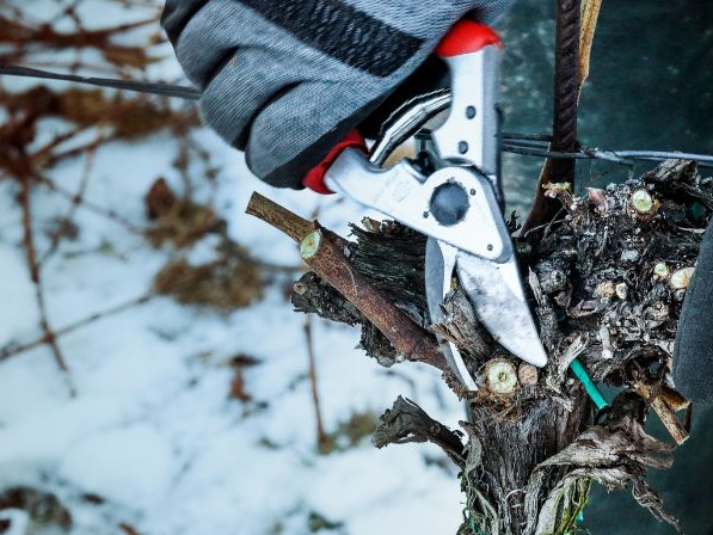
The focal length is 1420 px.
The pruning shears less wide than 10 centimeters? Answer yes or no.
yes
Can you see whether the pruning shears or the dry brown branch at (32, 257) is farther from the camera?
dry brown branch
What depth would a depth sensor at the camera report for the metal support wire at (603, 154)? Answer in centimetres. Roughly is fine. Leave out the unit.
58
